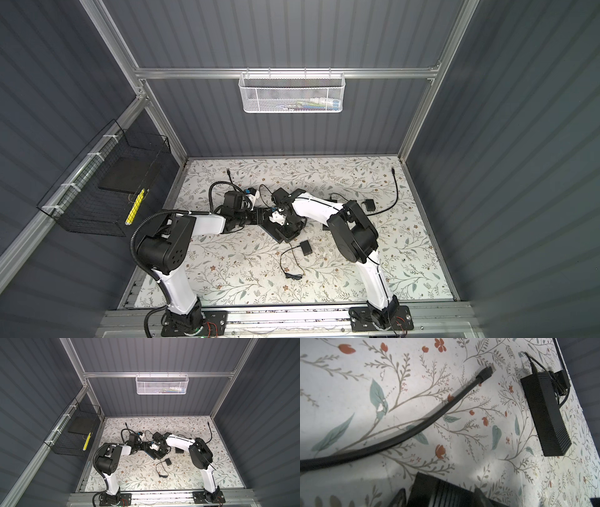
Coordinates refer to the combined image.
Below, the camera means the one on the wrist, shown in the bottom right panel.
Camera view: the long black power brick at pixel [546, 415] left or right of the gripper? It's right for the long black power brick at pixel [546, 415].
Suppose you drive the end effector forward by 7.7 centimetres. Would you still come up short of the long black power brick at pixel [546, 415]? Yes
